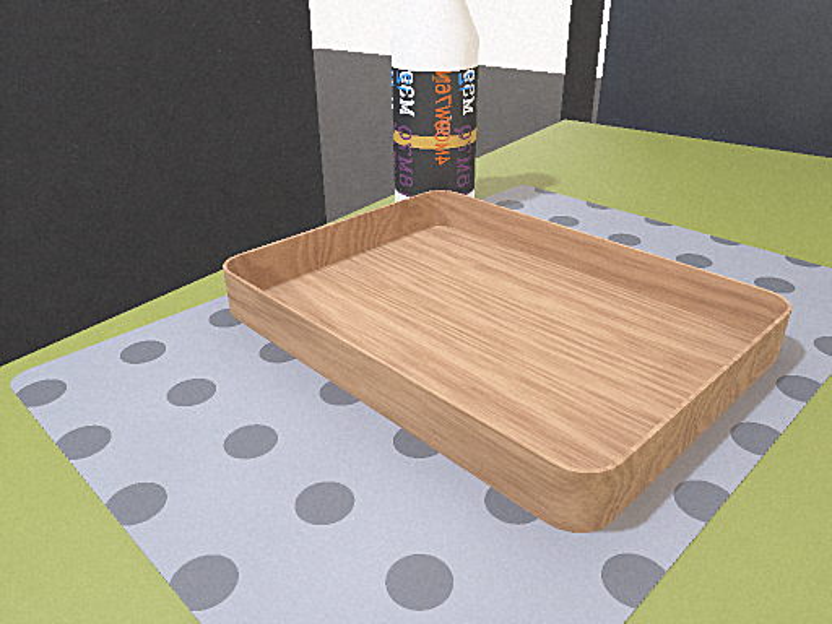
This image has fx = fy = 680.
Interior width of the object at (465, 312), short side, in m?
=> 0.155 meters
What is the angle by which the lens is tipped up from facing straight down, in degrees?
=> 61 degrees
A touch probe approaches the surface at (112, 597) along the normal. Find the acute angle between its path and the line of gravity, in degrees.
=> 0 degrees
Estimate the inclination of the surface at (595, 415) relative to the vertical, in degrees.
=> 90 degrees
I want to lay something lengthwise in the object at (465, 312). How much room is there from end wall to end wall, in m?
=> 0.210 meters
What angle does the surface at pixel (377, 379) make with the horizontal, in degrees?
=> 90 degrees
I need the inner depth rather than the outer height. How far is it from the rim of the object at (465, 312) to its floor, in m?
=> 0.023 meters
